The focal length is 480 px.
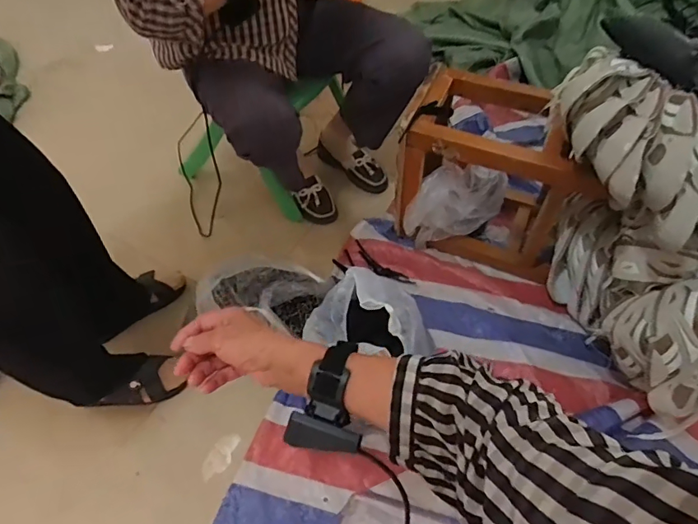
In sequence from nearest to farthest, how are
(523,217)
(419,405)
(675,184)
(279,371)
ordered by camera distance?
(419,405)
(279,371)
(675,184)
(523,217)

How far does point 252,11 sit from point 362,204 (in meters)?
0.479

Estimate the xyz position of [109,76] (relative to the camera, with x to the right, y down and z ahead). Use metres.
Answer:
(-0.861, -0.667, 1.800)

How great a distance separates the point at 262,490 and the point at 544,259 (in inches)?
28.27

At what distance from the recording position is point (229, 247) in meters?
1.154

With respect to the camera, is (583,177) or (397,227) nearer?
(583,177)

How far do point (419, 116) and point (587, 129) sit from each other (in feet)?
1.033

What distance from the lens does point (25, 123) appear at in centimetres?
183.8

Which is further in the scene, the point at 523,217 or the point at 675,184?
the point at 523,217

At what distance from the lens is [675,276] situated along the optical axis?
2.429 feet

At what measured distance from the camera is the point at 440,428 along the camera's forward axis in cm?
37.6

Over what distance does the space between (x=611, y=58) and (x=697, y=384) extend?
0.527 metres

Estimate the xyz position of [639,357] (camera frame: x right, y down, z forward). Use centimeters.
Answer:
(46.3, 15.3, 73.6)

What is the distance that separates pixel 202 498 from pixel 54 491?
0.851 feet

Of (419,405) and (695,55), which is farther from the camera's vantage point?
(695,55)

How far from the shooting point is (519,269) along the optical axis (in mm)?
1037

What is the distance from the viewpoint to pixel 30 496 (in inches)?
32.61

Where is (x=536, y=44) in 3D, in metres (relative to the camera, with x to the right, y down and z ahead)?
(0.549, -0.631, 1.406)

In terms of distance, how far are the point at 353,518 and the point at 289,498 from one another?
12.2cm

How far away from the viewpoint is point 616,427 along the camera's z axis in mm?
809

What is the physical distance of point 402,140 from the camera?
0.890 meters

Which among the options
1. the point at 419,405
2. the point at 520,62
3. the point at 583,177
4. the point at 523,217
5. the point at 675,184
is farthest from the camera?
the point at 520,62

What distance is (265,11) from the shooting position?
973mm
